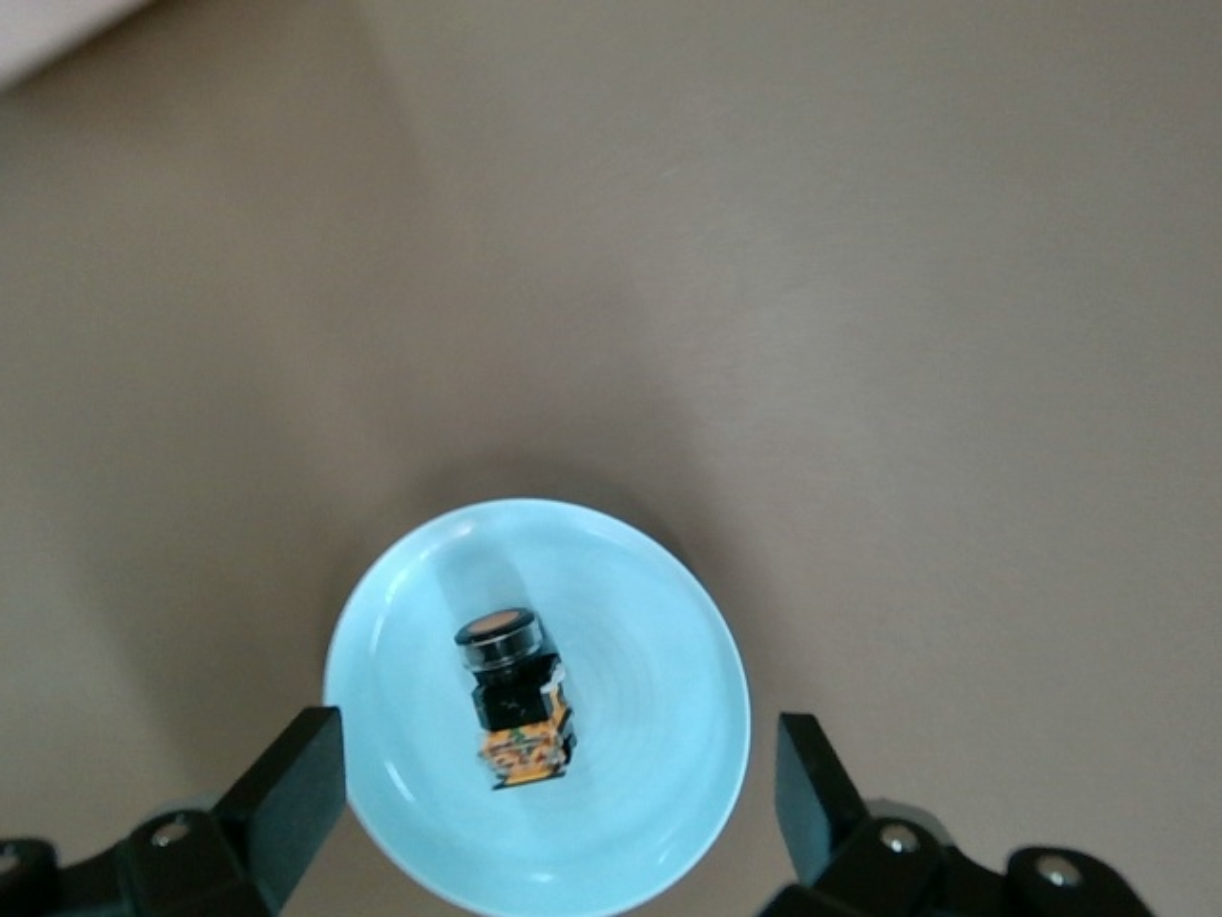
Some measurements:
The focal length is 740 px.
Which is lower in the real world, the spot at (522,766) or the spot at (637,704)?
the spot at (637,704)
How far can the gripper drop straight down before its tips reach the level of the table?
16.2 cm
